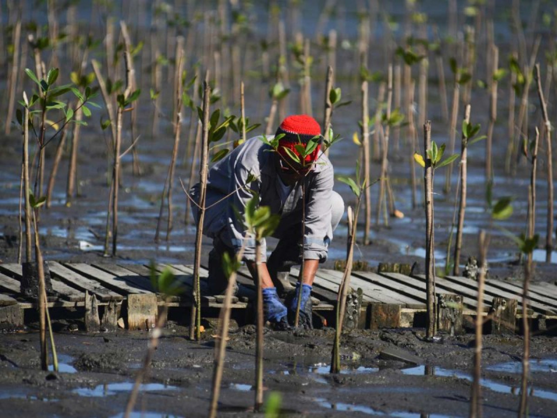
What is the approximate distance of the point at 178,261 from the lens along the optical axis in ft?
44.2

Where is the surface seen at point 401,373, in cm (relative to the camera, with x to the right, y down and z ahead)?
(61, 81, 880)

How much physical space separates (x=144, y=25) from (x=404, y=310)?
35.5m

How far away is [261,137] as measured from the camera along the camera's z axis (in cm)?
892

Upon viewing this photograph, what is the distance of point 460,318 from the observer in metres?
10.2

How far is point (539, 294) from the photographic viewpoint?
463 inches

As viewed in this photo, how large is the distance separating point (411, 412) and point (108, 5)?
24133mm

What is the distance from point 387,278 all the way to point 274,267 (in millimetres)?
1566

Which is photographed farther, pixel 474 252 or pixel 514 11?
pixel 514 11

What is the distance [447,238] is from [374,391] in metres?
8.25

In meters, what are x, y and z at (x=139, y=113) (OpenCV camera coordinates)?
(-2.13, -1.47, 27.37)

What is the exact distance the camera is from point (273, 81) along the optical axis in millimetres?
29094

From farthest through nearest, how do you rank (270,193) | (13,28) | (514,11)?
(514,11)
(13,28)
(270,193)

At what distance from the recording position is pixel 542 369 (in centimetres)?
919

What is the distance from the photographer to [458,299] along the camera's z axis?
10078 millimetres

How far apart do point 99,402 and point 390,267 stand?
523 cm

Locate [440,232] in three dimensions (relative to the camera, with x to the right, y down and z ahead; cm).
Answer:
(152, 22, 1669)

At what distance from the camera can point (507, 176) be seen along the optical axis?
2183cm

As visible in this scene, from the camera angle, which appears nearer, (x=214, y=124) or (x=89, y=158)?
(x=214, y=124)

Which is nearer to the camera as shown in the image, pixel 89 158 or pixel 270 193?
pixel 270 193

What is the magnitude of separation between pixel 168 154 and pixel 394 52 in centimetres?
938

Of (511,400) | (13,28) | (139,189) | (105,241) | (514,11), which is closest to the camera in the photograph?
(511,400)

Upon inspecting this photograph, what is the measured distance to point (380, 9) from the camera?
56.3m
